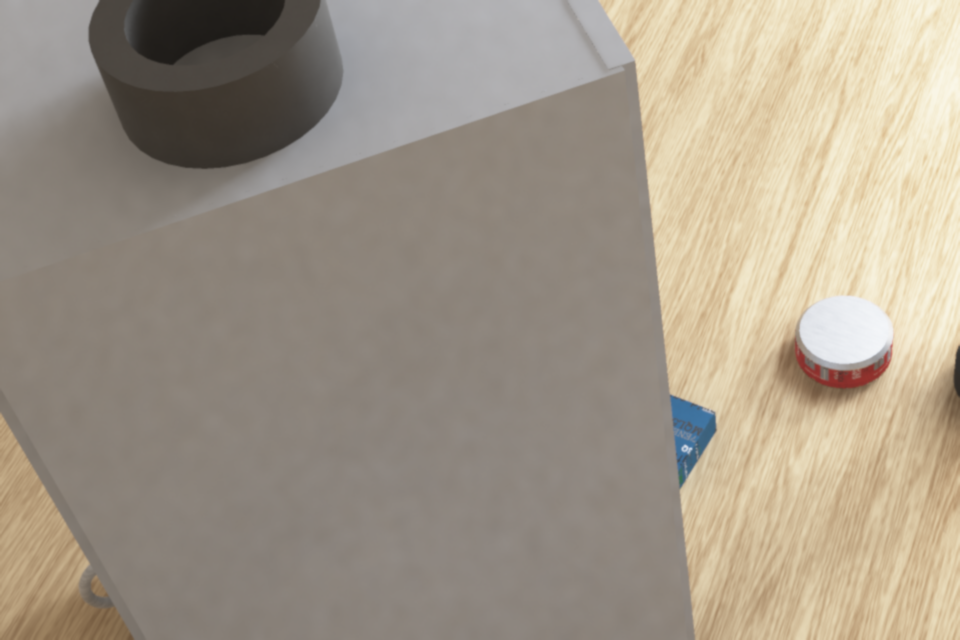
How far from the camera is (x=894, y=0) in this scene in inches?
72.63

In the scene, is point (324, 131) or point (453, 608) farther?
point (453, 608)

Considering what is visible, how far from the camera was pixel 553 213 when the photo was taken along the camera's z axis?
33.51 inches

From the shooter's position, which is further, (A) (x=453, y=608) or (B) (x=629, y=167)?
(A) (x=453, y=608)

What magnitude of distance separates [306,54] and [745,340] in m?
0.871

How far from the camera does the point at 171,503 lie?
915 mm

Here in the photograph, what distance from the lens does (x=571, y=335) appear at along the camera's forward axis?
92.2cm

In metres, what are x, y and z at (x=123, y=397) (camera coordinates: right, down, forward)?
(-0.174, 0.038, 0.847)

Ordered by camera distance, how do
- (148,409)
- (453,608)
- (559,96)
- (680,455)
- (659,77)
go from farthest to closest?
1. (659,77)
2. (680,455)
3. (453,608)
4. (148,409)
5. (559,96)

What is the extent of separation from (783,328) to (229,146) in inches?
35.02

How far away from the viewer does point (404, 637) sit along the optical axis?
1.079 metres

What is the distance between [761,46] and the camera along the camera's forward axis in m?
1.829

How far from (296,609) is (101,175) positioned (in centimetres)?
32.8

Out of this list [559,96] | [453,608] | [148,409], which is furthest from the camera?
[453,608]

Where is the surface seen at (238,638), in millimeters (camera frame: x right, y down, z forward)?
(-143, 188, 1023)

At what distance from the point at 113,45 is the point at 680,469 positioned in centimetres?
79.8

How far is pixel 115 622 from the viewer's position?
4.860 ft

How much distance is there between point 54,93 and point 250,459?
0.213 meters

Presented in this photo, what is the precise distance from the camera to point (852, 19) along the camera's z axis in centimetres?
183.5

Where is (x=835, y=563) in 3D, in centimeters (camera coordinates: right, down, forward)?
(29.1, 19.9, 141.6)

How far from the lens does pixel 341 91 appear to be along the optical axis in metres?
0.818

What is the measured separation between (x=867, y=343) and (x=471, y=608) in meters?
0.575
